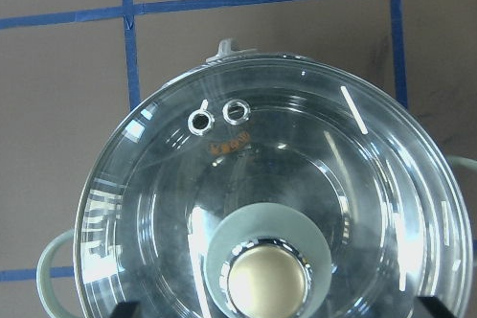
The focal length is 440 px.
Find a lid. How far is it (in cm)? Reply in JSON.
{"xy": [252, 243], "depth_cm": 21.6}
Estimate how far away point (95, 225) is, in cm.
28.2
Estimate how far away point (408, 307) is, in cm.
28.8
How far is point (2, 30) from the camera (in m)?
0.415
